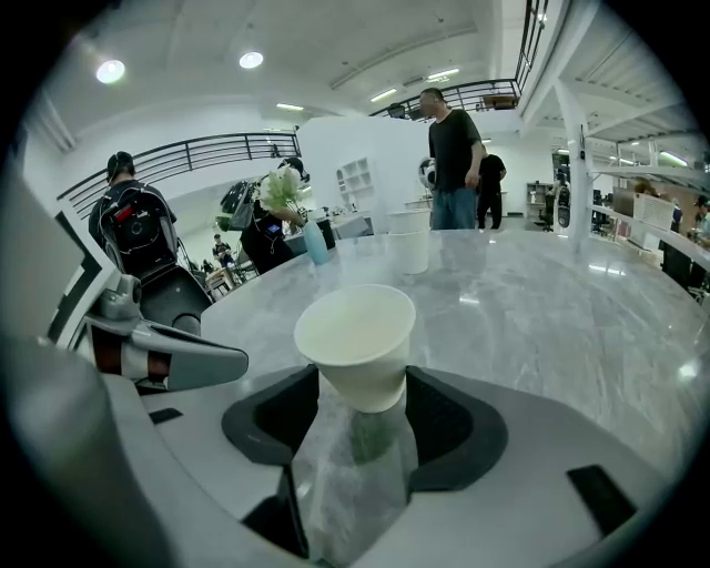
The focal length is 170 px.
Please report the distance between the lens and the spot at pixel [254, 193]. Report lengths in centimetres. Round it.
42 cm.
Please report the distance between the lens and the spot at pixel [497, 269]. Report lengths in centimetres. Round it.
24 cm.
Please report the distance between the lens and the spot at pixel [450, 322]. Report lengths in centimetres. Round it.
17 cm.
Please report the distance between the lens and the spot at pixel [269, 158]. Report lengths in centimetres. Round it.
330 cm.
